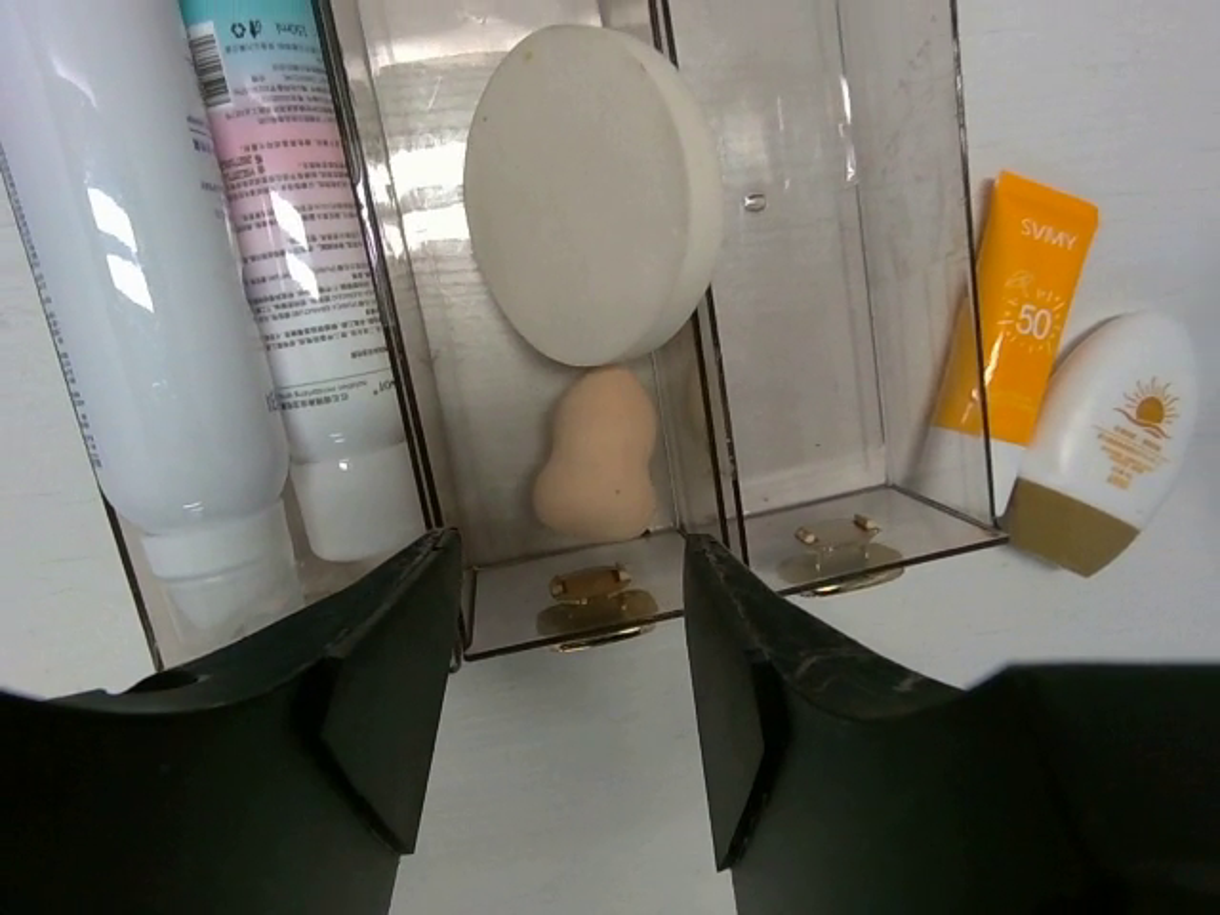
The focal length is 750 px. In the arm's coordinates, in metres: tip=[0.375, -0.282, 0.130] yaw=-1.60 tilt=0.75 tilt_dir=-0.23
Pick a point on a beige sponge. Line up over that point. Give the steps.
Beige sponge: pixel (595, 458)
Spot straight below the gripper: (524, 464)
Error right in the picture ≈ 0.019 m
Error up in the picture ≈ 0.007 m
Picture right, in the arm's axes = (cos(yaw), sin(yaw)) = (cos(-1.60), sin(-1.60)) = (-0.029, -1.000)
Picture up, in the arm's axes = (-sin(yaw), cos(yaw)) = (1.000, -0.029)
Move = error right × picture right + error up × picture up = 0.019 × (-0.029, -1.000) + 0.007 × (1.000, -0.029) = (0.006, -0.019) m
Goal = tip + move = (0.375, -0.282) + (0.006, -0.019) = (0.381, -0.301) m
Length of the move = √(0.006² + (-0.019)²) = 0.01992 m
Already lined up (within 0.02 m)? 0.01992 < 0.02, so yes
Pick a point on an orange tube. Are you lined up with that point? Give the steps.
Orange tube: pixel (1009, 305)
Spot straight below the gripper: (524, 464)
Error right in the picture ≈ 0.164 m
Error up in the picture ≈ 0.055 m
Picture right, in the arm's axes = (cos(yaw), sin(yaw)) = (cos(-1.60), sin(-1.60)) = (-0.029, -1.000)
Picture up, in the arm's axes = (-sin(yaw), cos(yaw)) = (1.000, -0.029)
Move = error right × picture right + error up × picture up = 0.164 × (-0.029, -1.000) + 0.055 × (1.000, -0.029) = (0.050, -0.166) m
Goal = tip + move = (0.375, -0.282) + (0.050, -0.166) = (0.425, -0.448) m
Length of the move = √(0.050² + (-0.166)²) = 0.173 m
Lined up (within 0.02 m)? 0.173 ≥ 0.02, so no
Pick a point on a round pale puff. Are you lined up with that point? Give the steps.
Round pale puff: pixel (591, 191)
Spot straight below the gripper: (524, 464)
Error right in the picture ≈ 0.014 m
Error up in the picture ≈ 0.079 m
Picture right, in the arm's axes = (cos(yaw), sin(yaw)) = (cos(-1.60), sin(-1.60)) = (-0.029, -1.000)
Picture up, in the arm's axes = (-sin(yaw), cos(yaw)) = (1.000, -0.029)
Move = error right × picture right + error up × picture up = 0.014 × (-0.029, -1.000) + 0.079 × (1.000, -0.029) = (0.079, -0.016) m
Goal = tip + move = (0.375, -0.282) + (0.079, -0.016) = (0.454, -0.298) m
Length of the move = √(0.079² + (-0.016)²) = 0.081 m
Lined up (within 0.02 m)? 0.081 ≥ 0.02, so no
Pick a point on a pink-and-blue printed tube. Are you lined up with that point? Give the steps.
Pink-and-blue printed tube: pixel (296, 229)
Spot straight below the gripper: (524, 464)
Error right in the picture ≈ -0.061 m
Error up in the picture ≈ 0.070 m
Picture right, in the arm's axes = (cos(yaw), sin(yaw)) = (cos(-1.60), sin(-1.60)) = (-0.029, -1.000)
Picture up, in the arm's axes = (-sin(yaw), cos(yaw)) = (1.000, -0.029)
Move = error right × picture right + error up × picture up = -0.061 × (-0.029, -1.000) + 0.070 × (1.000, -0.029) = (0.072, 0.059) m
Goal = tip + move = (0.375, -0.282) + (0.072, 0.059) = (0.447, -0.223) m
Length of the move = √(0.072² + 0.059²) = 0.093 m
Lined up (within 0.02 m)? 0.093 ≥ 0.02, so no
